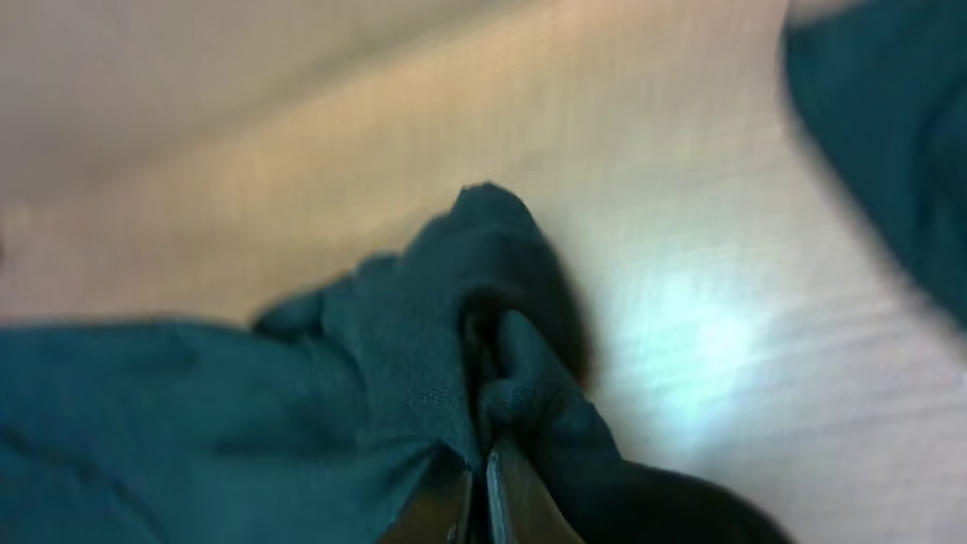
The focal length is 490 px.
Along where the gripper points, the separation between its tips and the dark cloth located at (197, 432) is 6 inches.
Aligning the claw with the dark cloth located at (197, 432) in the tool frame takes 7 inches to the left and 6 inches down.
